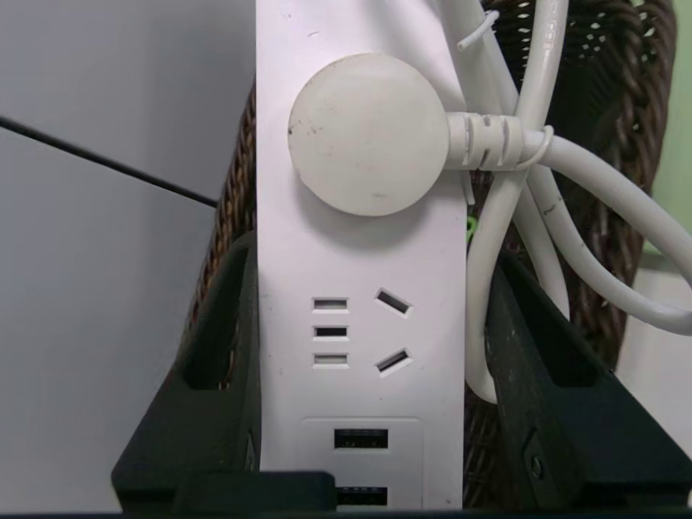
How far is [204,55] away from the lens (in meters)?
0.244

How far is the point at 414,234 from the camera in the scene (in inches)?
5.38

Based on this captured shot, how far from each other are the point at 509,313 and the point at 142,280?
17.9cm

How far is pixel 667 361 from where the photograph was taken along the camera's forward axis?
23.5 cm

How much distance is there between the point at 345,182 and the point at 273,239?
0.033m

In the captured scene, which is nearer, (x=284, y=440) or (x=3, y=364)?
(x=284, y=440)

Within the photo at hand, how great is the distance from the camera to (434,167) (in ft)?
0.375

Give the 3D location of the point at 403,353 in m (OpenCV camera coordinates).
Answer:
(0.017, 0.028, 0.140)

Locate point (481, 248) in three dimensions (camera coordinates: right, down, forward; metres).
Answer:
(0.039, -0.003, 0.136)

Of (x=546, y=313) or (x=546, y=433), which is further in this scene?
(x=546, y=313)

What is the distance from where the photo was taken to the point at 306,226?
5.36 inches

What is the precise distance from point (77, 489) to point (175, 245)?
13.0 cm

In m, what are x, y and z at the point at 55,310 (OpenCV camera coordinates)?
(-0.127, 0.022, 0.199)

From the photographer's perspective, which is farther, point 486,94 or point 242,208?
point 242,208

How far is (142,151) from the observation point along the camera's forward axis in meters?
0.220

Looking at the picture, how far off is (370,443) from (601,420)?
0.067m

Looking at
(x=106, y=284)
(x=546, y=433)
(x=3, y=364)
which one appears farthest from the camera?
(x=106, y=284)

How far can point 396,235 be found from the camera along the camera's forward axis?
5.38 inches

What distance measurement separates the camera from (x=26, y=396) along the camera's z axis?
0.195 meters

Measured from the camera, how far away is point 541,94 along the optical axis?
12.4cm

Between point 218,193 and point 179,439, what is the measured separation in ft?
0.614

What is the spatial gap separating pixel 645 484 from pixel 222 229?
217 mm

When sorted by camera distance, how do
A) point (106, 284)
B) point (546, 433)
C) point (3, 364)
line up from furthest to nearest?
point (106, 284) → point (3, 364) → point (546, 433)
